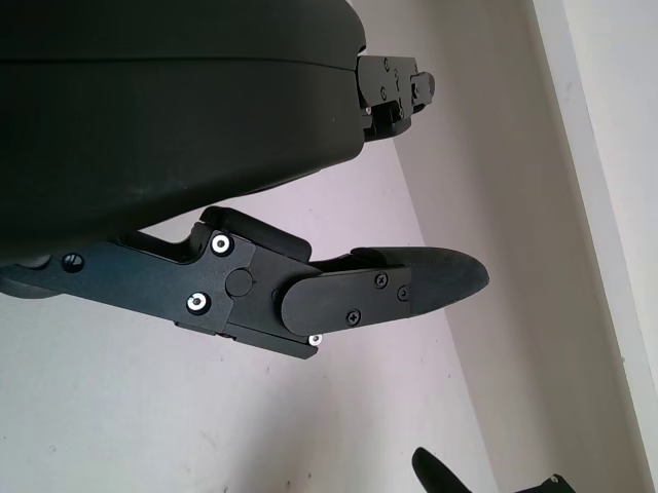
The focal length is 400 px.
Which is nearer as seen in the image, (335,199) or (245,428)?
(245,428)

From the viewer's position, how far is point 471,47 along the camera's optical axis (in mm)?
481

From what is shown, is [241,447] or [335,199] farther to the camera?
[335,199]

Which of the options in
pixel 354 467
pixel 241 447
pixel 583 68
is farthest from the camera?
pixel 583 68

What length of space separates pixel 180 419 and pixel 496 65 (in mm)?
488

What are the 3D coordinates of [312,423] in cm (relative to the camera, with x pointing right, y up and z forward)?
(-1.2, -13.2, 29.2)

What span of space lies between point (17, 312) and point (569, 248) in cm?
53.8

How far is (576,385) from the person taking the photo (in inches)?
21.21

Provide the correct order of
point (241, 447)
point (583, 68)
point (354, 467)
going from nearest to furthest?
point (241, 447) → point (354, 467) → point (583, 68)

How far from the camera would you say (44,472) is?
14.8 centimetres

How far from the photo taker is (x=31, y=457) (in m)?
0.145

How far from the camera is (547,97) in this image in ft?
1.502

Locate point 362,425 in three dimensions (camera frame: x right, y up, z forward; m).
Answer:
(0.030, -0.160, 0.350)

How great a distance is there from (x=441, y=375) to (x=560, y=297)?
185mm

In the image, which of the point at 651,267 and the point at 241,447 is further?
the point at 651,267

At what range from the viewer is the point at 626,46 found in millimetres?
417

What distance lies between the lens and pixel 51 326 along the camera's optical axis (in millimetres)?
158

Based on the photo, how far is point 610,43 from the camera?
1.381 feet

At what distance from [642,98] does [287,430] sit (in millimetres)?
478

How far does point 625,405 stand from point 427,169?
0.400 m

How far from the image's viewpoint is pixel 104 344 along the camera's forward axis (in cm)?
17.4

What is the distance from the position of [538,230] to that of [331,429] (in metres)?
0.363

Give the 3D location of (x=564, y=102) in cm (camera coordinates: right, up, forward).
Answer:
(26.5, 15.8, 44.8)
